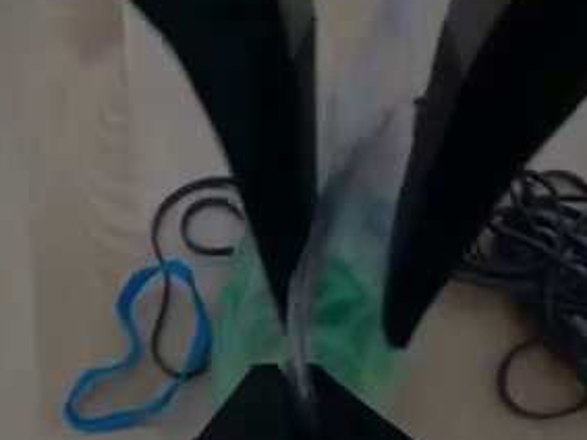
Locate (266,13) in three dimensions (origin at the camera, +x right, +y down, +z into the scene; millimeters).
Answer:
(-4, -25, 85)

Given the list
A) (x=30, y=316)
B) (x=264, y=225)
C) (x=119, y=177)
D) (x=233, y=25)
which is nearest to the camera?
(x=233, y=25)

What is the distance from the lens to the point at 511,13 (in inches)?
3.24

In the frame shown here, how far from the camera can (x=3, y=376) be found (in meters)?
0.23

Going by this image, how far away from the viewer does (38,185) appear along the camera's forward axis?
10.28 inches

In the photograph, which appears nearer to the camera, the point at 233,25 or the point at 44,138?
the point at 233,25

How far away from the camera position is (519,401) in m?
0.24

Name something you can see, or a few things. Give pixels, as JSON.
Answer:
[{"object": "loose blue band", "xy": [140, 345]}]

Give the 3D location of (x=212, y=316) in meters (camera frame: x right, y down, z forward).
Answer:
(-0.030, 0.036, 0.246)

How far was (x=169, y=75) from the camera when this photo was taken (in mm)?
284

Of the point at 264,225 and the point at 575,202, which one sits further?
the point at 575,202

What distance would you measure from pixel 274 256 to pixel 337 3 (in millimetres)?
215

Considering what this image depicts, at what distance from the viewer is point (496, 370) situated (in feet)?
0.81

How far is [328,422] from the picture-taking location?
8.0 centimetres

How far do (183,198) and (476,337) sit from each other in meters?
0.12

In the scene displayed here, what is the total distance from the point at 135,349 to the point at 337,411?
0.551ft

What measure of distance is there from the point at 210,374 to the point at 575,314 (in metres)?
0.13

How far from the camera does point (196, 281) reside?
25.0cm
